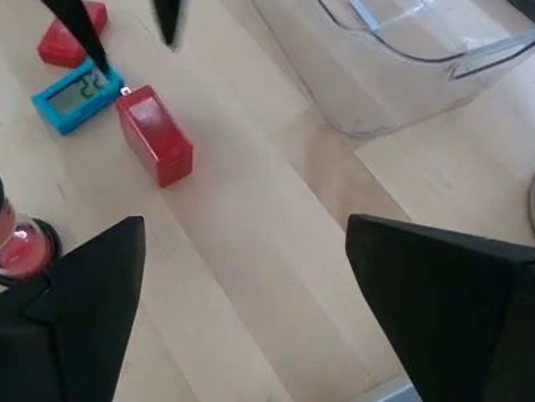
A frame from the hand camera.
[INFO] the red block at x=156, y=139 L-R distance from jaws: 5 centimeters to the left
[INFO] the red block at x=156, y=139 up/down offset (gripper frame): 3 centimeters down
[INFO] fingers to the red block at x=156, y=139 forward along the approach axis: 17 centimeters
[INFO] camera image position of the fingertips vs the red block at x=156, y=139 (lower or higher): lower
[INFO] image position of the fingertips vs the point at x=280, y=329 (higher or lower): higher
